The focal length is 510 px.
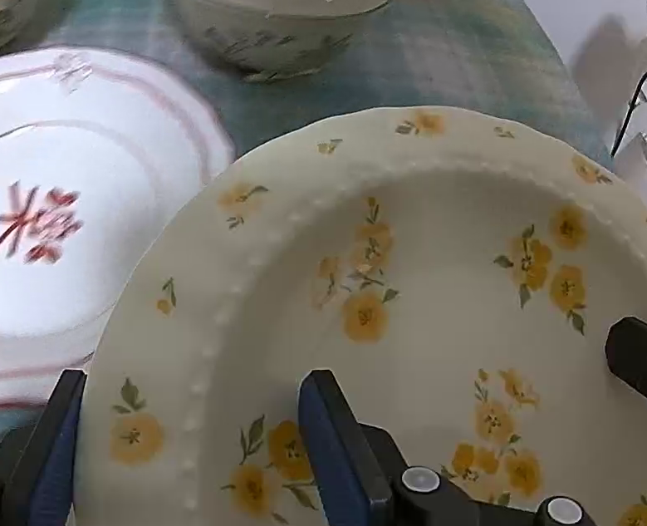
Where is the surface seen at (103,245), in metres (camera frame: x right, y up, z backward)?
(-0.091, 0.007, -0.199)

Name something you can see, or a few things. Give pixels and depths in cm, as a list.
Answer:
- yellow-flowered plate (423,332): 14.9 cm

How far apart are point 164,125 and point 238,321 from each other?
0.14 metres

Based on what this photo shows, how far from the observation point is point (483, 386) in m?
0.15

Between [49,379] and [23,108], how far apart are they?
0.470ft

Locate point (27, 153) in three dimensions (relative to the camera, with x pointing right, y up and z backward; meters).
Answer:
(-0.139, 0.053, -0.209)

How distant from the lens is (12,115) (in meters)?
0.21

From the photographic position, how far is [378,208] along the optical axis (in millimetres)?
142

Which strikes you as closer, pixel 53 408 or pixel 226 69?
pixel 53 408

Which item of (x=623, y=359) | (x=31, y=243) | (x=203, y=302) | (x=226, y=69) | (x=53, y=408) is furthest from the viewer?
(x=226, y=69)

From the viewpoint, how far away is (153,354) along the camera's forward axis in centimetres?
10.4

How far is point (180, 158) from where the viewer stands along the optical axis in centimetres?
20.9

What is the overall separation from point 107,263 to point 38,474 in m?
0.14

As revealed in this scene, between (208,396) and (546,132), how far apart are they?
0.29 meters

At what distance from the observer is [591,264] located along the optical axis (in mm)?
154

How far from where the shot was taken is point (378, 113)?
0.15m

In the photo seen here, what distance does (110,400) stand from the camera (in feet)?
0.32

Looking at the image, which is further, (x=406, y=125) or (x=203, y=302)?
(x=406, y=125)
